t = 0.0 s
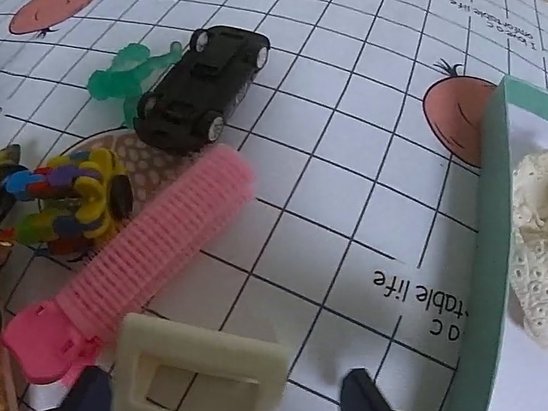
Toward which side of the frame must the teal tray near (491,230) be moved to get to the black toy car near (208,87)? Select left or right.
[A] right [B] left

B

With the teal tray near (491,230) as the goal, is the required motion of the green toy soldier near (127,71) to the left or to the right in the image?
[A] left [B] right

B

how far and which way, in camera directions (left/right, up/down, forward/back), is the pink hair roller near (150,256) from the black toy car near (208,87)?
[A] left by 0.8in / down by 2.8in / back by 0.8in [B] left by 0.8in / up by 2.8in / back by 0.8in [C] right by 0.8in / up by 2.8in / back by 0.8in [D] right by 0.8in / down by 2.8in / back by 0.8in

A

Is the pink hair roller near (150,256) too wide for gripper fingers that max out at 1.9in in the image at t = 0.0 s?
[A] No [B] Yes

A

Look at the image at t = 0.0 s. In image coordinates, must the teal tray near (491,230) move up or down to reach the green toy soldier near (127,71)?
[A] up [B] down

A

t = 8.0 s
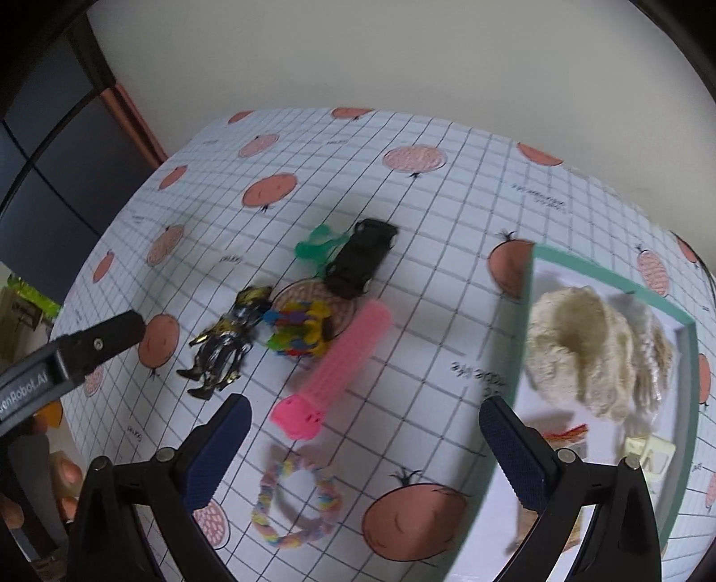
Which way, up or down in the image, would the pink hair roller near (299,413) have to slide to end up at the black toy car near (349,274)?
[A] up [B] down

A

